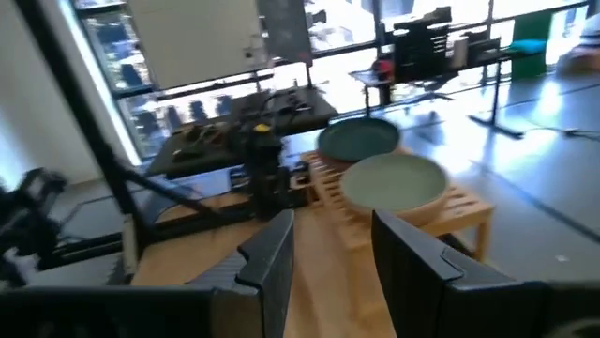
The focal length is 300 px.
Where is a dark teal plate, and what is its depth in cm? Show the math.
Position in the image: (357, 139)
Edge pixels: (318, 139), (399, 139)
Size in the image = 399 - 318 = 81 px
Real size: about 18.8 cm
Depth = focal length * real size / size in the image = 300 * 18.8 / 81 = 69.6 cm
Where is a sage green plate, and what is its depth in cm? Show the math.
Position in the image: (392, 182)
Edge pixels: (341, 178), (447, 186)
Size in the image = sqrt((447 - 341)^2 + (186 - 178)^2) = 106 px
Real size: about 18.2 cm
Depth = focal length * real size / size in the image = 300 * 18.2 / 106 = 51.5 cm
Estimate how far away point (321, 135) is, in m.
0.74
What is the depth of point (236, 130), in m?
0.95
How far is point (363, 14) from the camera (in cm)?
361.0
